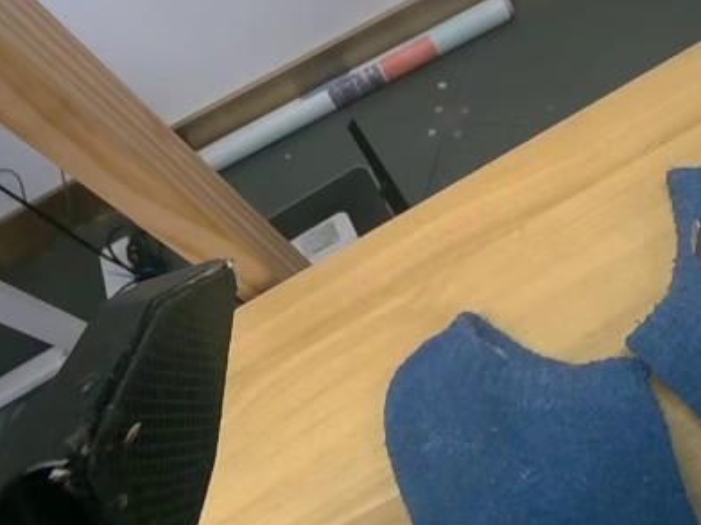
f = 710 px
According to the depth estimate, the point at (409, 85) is one thousand one hundred seventy-eight millimetres from the camera.
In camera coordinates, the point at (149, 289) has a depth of ninety millimetres.
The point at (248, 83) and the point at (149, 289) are one thousand one hundred three millimetres apart.
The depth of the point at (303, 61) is one thousand one hundred thirty-seven millimetres.
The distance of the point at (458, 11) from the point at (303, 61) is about two hundred sixty-eight millimetres.
